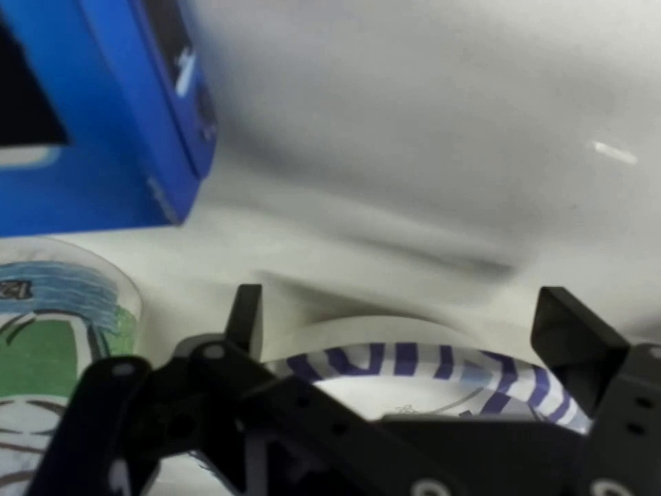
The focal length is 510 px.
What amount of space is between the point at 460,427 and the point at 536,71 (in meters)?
0.08

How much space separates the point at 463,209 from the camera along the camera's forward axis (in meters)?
0.16

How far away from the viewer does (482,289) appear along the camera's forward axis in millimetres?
185

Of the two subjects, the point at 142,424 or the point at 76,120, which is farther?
the point at 142,424

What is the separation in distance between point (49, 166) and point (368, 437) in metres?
0.07

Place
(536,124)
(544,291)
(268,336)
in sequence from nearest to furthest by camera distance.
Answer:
(536,124), (544,291), (268,336)

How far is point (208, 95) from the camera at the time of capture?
0.403ft

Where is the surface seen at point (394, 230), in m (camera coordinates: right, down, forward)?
(0.020, -0.006, 0.163)

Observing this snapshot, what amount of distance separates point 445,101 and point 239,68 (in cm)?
5.2

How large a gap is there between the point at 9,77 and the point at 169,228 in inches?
3.52

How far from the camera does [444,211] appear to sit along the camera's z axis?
15.6 cm

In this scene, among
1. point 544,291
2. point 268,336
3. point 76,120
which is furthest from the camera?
point 268,336

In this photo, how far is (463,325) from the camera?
0.20m

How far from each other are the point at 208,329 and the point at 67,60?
0.15m

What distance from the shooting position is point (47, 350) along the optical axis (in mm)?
136

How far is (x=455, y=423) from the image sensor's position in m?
0.10

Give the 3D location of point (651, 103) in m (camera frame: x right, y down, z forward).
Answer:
(0.078, -0.035, 0.129)

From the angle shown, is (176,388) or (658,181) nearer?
(176,388)

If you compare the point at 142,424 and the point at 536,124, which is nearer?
the point at 142,424

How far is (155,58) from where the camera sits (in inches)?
3.43

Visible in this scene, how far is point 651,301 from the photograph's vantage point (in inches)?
7.43

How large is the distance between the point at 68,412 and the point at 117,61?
0.208 ft

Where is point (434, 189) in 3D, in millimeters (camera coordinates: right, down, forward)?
(30, -17, 150)
